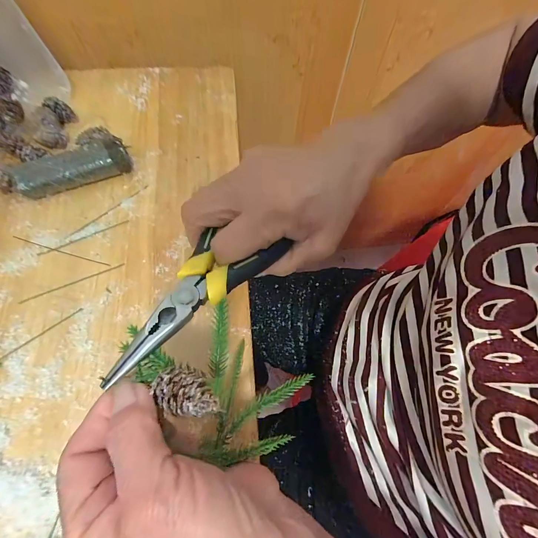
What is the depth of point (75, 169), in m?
0.29
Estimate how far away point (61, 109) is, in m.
0.33
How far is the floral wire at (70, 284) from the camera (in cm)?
26.5
